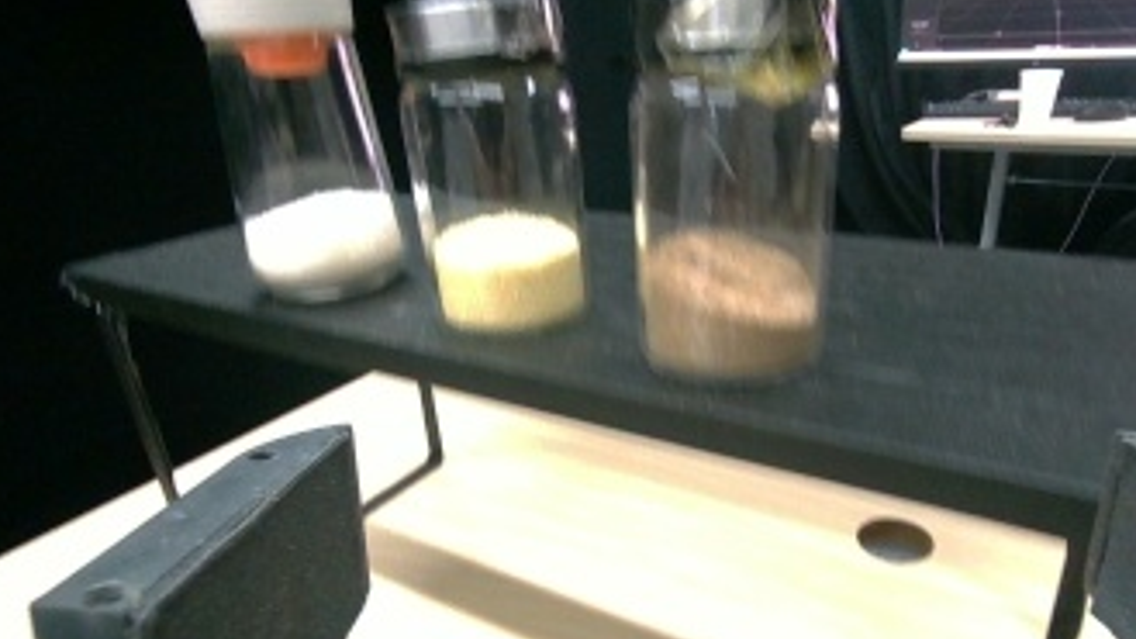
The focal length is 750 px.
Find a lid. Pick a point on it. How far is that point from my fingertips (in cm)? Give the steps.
Where the fingertips would meet: pixel (713, 443), depth ~ 11.2 cm
Lid: pixel (464, 25), depth ~ 22.2 cm
Forward = object depth - fingertip depth = 22.2 - 11.2 = 11.0 cm
Right of the fingertips ~ -6.5 cm
Down from the fingertips ~ -11.8 cm
Distance = sqrt(forward**2 + right**2 + down**2) = sqrt(11.0**2 + (-6.5)**2 + (-11.8)**2) = 17.4 cm
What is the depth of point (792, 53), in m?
0.184
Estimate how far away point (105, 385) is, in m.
1.182
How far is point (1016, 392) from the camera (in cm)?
21.3
